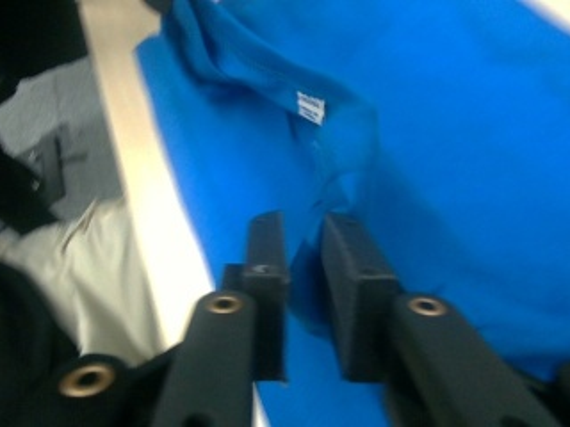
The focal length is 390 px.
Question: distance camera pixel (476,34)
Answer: roughly 7.8 in

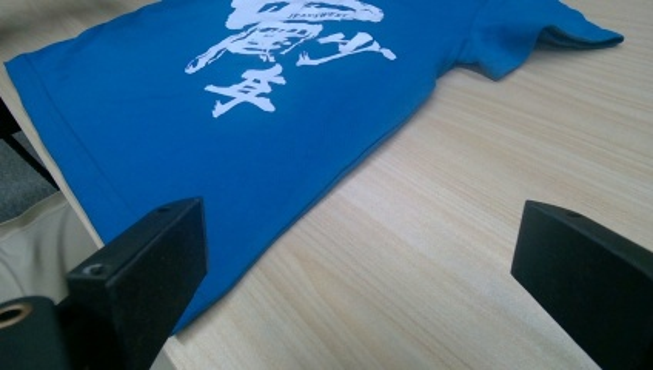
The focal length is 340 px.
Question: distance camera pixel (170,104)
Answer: roughly 9.4 in

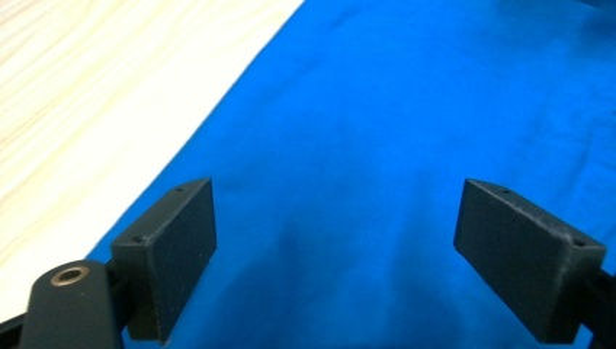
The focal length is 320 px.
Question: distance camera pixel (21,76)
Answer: roughly 7.2 in

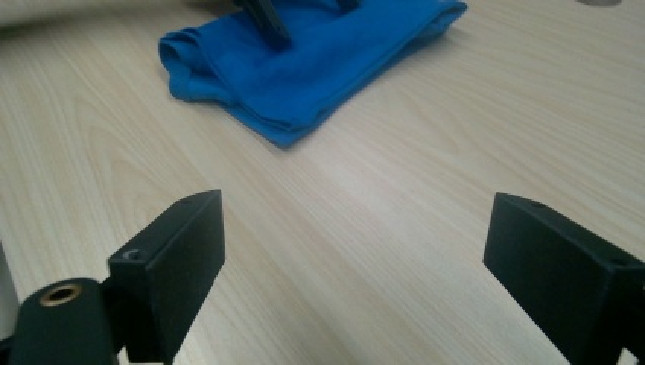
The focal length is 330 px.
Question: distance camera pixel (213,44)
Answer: roughly 9.9 in

